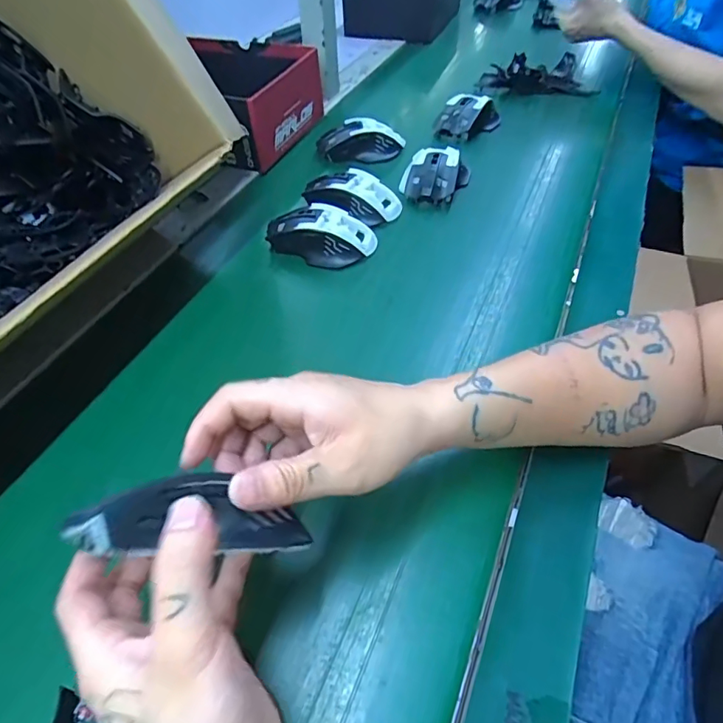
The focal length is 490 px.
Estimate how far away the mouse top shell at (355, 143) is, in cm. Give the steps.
Edges: (316, 142), (405, 142)
True size ≈ 11.6 cm
Size in the image = 405 - 316 = 89 px
Distance = focal length · true size / size in the image = 490 · 11.6 / 89 = 63.9 cm
